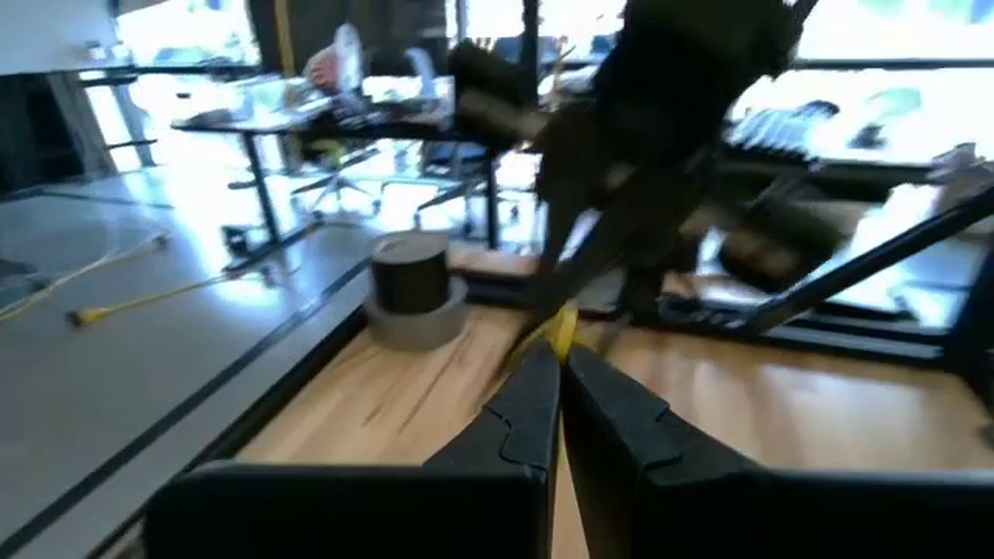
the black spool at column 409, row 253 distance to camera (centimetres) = 64
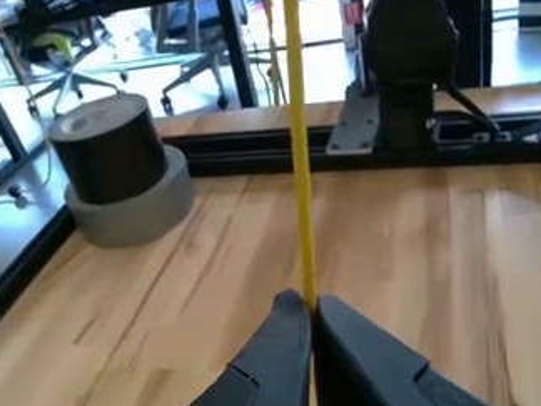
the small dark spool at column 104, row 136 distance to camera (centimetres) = 52
